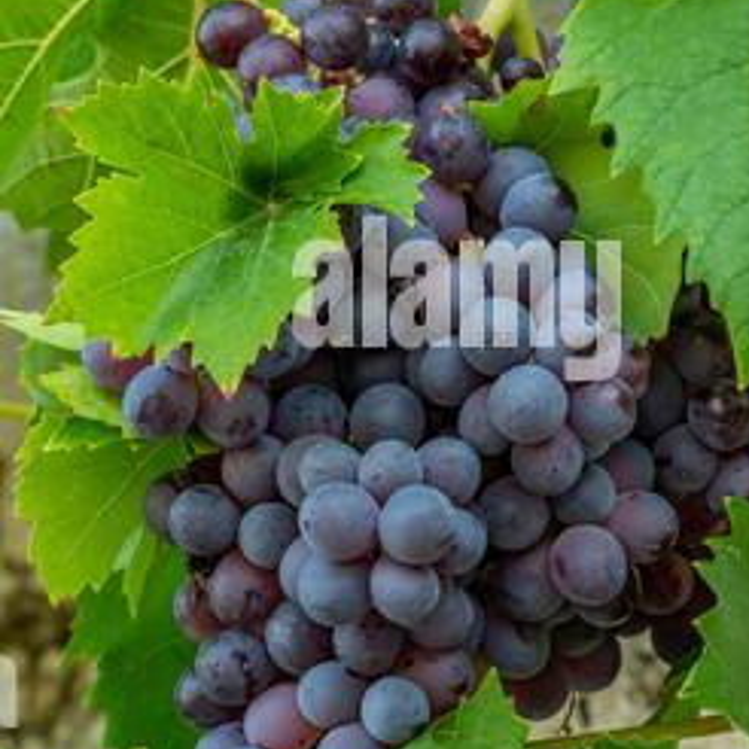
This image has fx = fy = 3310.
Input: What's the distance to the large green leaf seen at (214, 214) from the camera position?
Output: about 27.8 in
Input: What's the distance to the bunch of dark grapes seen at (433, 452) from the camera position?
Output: about 27.3 in
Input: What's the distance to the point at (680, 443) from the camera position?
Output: about 28.5 in
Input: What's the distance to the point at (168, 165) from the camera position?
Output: about 27.5 in
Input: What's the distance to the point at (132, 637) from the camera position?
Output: about 35.7 in
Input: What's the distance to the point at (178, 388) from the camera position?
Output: about 27.7 in
